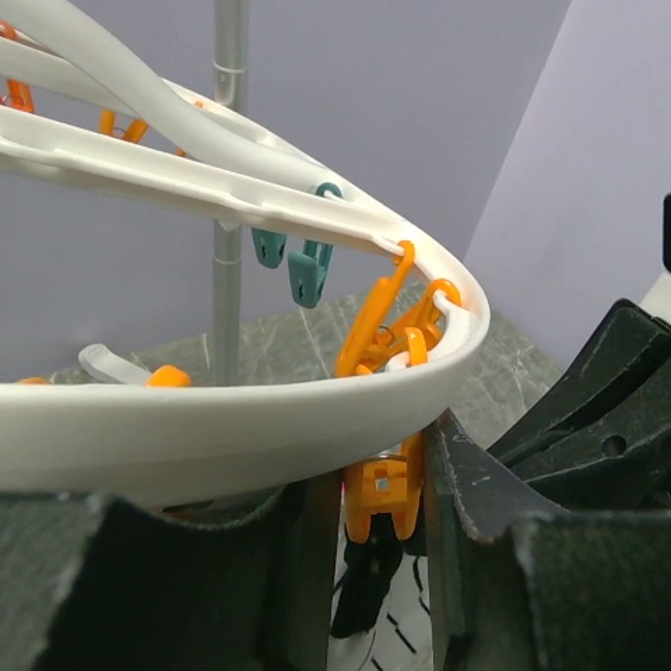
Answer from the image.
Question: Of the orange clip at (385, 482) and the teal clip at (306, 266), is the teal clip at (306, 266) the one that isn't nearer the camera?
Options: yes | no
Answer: yes

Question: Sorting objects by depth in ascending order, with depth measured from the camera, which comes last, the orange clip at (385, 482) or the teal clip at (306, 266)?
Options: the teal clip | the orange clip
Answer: the teal clip

